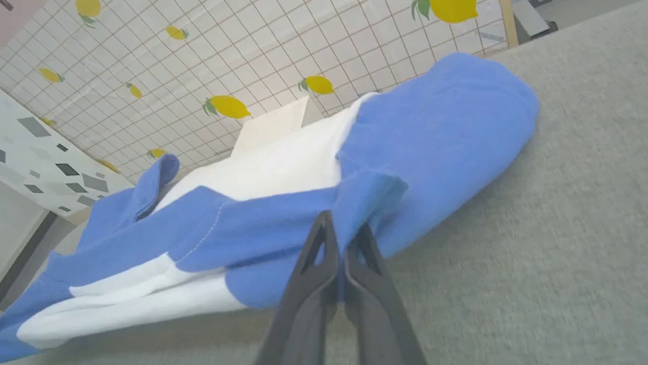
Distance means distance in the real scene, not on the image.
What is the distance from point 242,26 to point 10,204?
68.37 inches

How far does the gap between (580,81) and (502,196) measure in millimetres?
95

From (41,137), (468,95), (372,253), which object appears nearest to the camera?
(372,253)

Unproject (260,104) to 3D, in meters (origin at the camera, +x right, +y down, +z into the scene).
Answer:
(-0.166, -0.207, 0.925)

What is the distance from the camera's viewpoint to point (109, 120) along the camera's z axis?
1043 millimetres

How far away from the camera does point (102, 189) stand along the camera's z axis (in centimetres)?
131.3

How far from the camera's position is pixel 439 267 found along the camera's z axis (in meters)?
0.169

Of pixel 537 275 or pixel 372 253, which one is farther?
pixel 537 275

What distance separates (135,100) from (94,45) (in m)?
0.164

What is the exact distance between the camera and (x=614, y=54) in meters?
0.205

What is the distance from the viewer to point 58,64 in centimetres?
90.9

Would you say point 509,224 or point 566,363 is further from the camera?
point 509,224

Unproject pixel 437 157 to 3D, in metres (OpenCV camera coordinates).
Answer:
(0.053, -0.012, 0.162)

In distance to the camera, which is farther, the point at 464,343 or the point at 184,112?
the point at 184,112

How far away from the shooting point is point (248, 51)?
0.813 m

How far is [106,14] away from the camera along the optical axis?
786mm

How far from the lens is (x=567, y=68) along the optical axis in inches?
8.55

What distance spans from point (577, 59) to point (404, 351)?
0.242 meters

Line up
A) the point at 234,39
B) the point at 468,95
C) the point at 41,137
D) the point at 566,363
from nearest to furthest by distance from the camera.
the point at 566,363 < the point at 468,95 < the point at 234,39 < the point at 41,137

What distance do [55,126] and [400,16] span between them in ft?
3.563

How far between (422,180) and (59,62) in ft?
3.586

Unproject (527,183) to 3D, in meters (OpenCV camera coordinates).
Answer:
(0.104, 0.001, 0.174)

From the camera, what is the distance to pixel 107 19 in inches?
31.37
